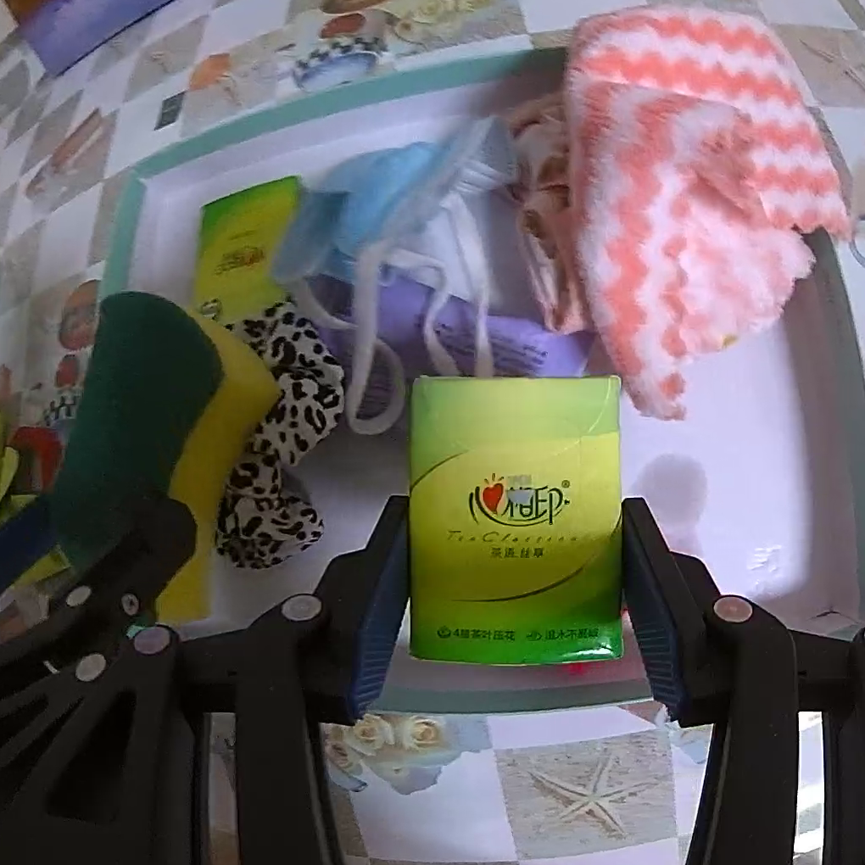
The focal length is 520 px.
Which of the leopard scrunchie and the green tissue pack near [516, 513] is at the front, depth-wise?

The green tissue pack is closer.

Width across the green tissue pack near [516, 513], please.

Best guess: 1.8 in.

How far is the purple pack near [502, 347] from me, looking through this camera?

Roughly 6.6 in.

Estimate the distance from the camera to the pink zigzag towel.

Roughly 4.3 in from the viewpoint.

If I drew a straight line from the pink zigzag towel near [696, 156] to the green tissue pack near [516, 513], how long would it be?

Around 3.6 in, point to point.

